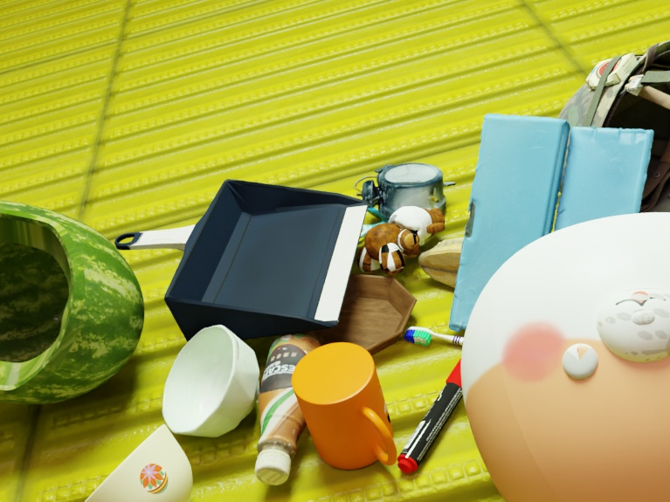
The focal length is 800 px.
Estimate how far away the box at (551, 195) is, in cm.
82.0
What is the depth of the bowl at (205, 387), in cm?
82.5
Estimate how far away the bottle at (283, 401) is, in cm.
79.8
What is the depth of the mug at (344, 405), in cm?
74.5
